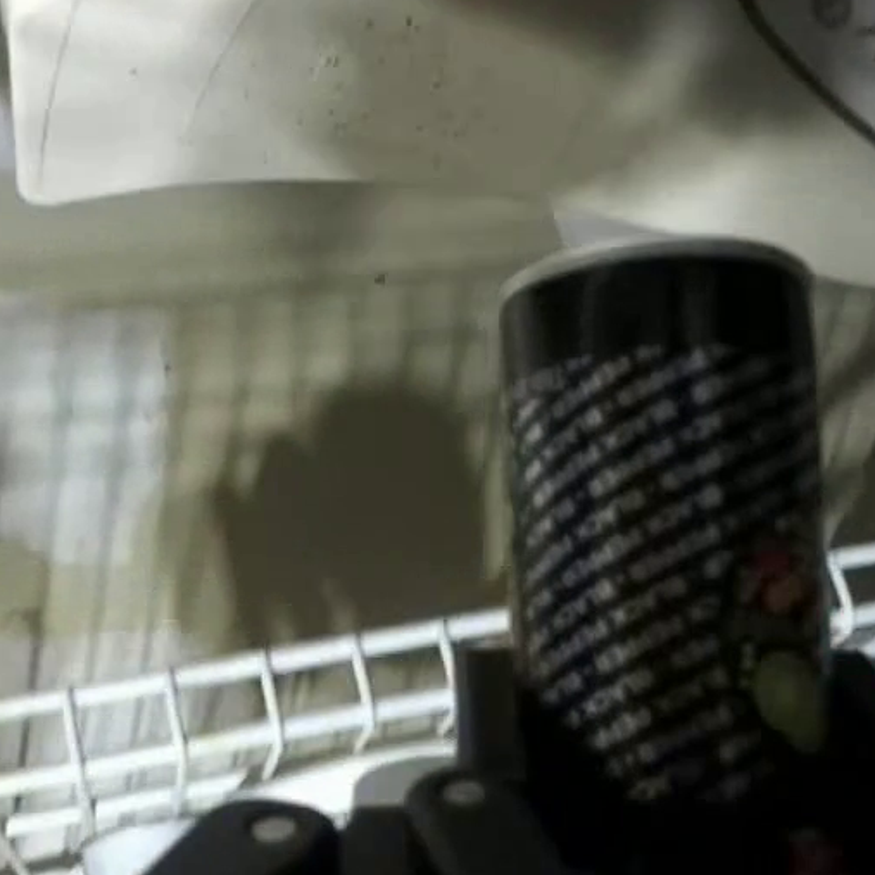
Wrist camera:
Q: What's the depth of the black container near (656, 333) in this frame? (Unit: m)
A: Around 0.147 m
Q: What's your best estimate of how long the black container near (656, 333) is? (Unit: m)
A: Around 0.065 m
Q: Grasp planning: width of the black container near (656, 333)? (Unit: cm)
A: Around 3.6 cm
